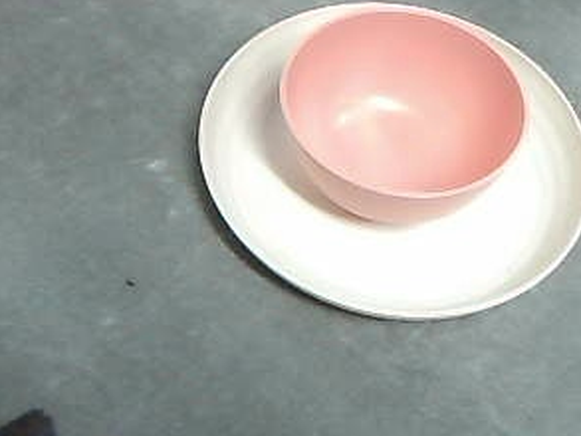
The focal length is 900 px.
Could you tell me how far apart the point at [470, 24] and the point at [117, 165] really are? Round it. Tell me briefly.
About 22 cm.
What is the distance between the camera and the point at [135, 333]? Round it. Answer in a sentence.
It's roughly 41 cm from the lens.
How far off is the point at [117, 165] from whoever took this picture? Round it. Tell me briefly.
Somewhere near 46 cm.
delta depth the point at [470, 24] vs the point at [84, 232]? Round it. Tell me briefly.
9 cm more distance.
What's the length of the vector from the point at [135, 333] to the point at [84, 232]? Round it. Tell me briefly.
Estimated: 6 cm.
